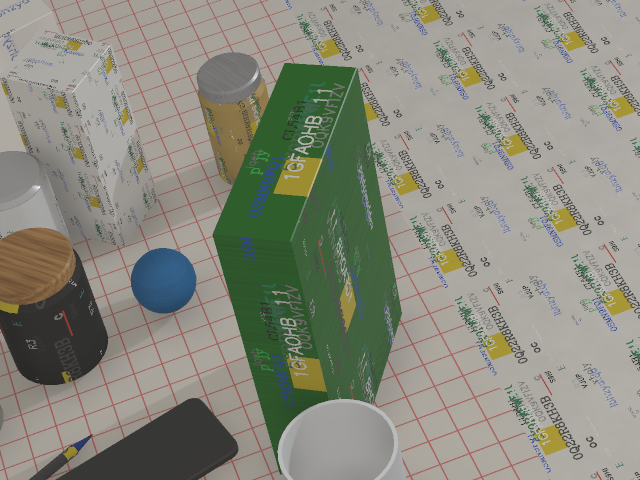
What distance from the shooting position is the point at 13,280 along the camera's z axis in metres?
1.45

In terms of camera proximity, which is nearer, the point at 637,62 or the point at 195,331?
the point at 195,331

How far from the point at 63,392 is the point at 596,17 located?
174.2 cm

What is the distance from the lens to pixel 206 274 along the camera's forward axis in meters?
1.58

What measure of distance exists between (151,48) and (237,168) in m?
0.25

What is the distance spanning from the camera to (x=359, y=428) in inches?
52.82

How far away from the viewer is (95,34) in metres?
1.85

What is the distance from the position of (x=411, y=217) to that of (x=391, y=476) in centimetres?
150.9

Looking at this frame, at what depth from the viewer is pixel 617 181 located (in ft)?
9.05

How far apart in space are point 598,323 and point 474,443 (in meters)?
1.19

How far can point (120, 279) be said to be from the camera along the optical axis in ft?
5.24

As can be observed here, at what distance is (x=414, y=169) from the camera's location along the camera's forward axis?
2.85 meters

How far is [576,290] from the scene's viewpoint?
261.8 cm

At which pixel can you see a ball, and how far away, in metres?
(163, 280), 1.520 metres

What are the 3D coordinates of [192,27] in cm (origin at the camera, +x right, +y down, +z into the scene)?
(-13.1, -21.8, 183.2)

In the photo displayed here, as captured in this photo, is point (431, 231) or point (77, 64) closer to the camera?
point (77, 64)

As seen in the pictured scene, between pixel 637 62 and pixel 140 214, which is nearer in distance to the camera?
pixel 140 214

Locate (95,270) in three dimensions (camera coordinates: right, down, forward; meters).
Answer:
(-0.202, 0.027, 1.610)
